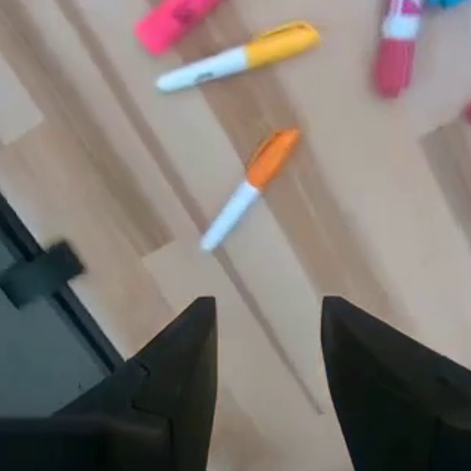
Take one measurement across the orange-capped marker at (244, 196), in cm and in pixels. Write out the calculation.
Physical size ≈ 8.2 cm
Edge pixels: (209, 250), (289, 130)
Size in pixels = √((289 − 209)² + (250 − 130)²) = 144 px
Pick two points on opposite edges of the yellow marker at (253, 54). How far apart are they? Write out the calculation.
Physical size ≈ 8.2 cm
Edge pixels: (165, 91), (314, 30)
Size in pixels = √((314 − 165)² + (91 − 30)²) = 161 px
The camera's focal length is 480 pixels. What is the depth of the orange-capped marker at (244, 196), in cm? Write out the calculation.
Distance from the camera = focal length × physical size ÷ size in pixels = 480 × 8.2 ÷ 144 = 27.3 cm
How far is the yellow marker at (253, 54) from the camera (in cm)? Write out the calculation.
Distance from the camera = focal length × physical size ÷ size in pixels = 480 × 8.2 ÷ 161 = 24.4 cm
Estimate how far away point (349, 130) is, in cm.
25.4
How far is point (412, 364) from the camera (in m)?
0.072
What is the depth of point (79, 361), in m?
0.328
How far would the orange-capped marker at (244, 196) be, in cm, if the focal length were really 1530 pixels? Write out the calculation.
Distance from the camera = focal length × physical size ÷ size in pixels = 1530 × 8.2 ÷ 144 = 87.1 cm
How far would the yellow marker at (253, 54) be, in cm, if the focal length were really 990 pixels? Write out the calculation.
Distance from the camera = focal length × physical size ÷ size in pixels = 990 × 8.2 ÷ 161 = 50.4 cm
